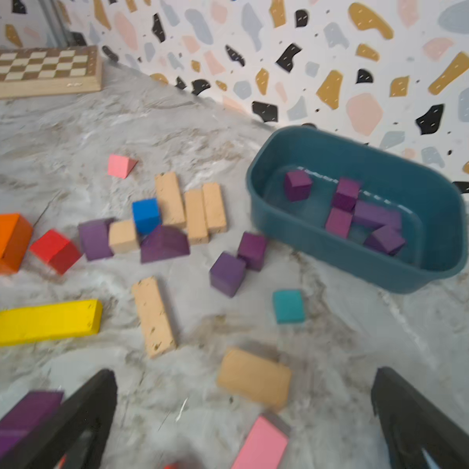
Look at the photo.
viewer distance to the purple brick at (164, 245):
296 mm
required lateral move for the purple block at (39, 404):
Left
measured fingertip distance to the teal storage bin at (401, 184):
358 mm
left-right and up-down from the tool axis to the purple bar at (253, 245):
5 mm to the right, then 57 mm down
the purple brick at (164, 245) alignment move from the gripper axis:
95 mm to the left, then 56 mm down
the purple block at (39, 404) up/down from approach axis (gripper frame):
125 mm down
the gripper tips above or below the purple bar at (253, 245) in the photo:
Below
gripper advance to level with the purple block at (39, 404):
69 mm
